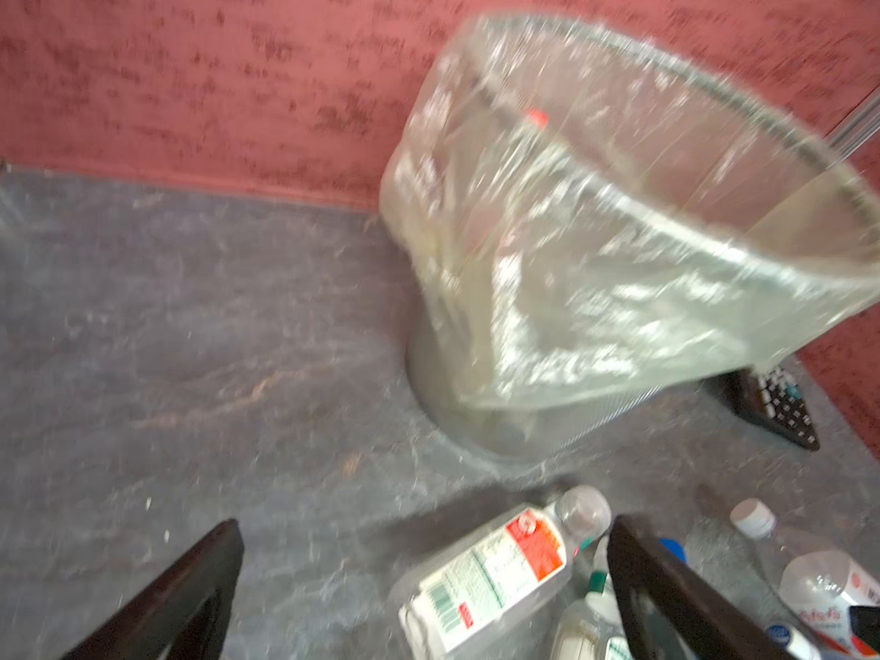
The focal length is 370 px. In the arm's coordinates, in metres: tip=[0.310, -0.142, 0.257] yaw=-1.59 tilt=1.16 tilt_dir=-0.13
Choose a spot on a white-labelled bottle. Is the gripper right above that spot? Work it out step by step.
White-labelled bottle: at (474, 589)
Going straight down, the gripper lands at: (344, 616)
Error right in the image ~ 0.078 m
Error up in the image ~ 0.009 m
Image right, in the arm's axes = (cos(yaw), sin(yaw)) = (cos(-1.59), sin(-1.59)) = (-0.019, -1.000)
Image up, in the arm's axes = (-sin(yaw), cos(yaw)) = (1.000, -0.019)
Move = error right * image right + error up * image up = 0.078 * (-0.019, -1.000) + 0.009 * (1.000, -0.019) = (0.008, -0.078) m
Goal = tip + move = (0.310, -0.142) + (0.008, -0.078) = (0.318, -0.220) m
Distance to move = sqrt(0.008**2 + (-0.078)**2) = 0.078 m
Lined up (within 0.02 m)? 0.078 >= 0.02, so no
